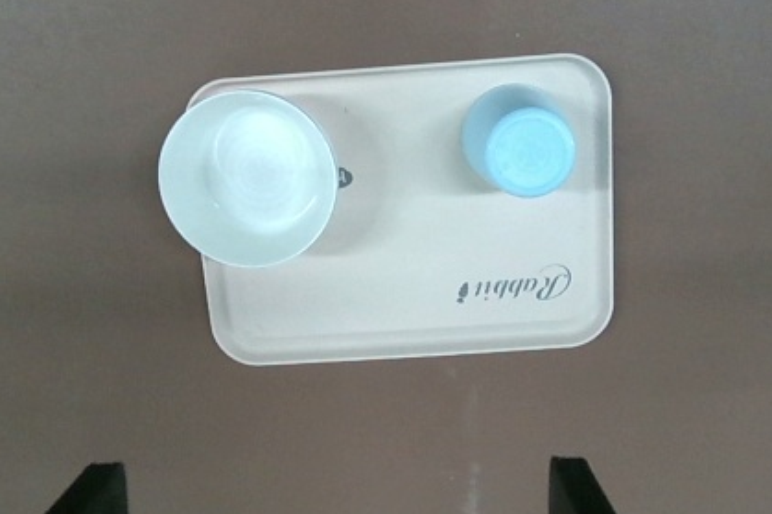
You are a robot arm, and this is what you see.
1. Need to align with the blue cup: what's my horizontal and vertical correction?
Right by 89 mm, up by 77 mm.
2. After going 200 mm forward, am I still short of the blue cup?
Yes.
